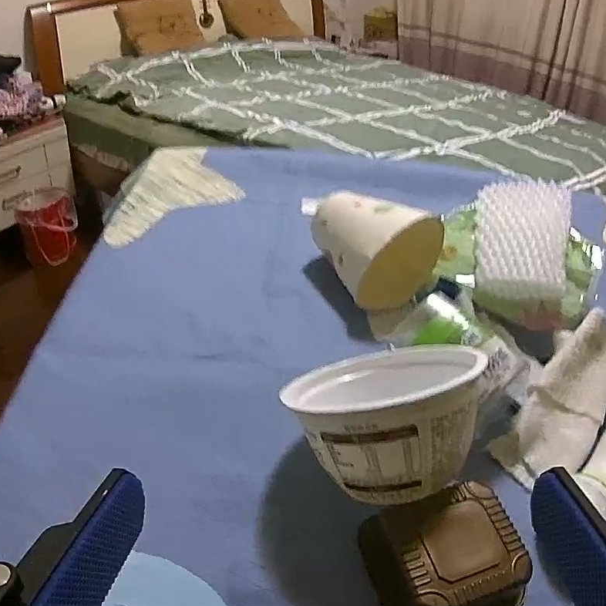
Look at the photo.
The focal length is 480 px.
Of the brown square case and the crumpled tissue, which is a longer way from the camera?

crumpled tissue

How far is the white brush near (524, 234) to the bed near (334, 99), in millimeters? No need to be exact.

1471

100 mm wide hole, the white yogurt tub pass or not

yes

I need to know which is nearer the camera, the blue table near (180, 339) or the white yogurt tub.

white yogurt tub

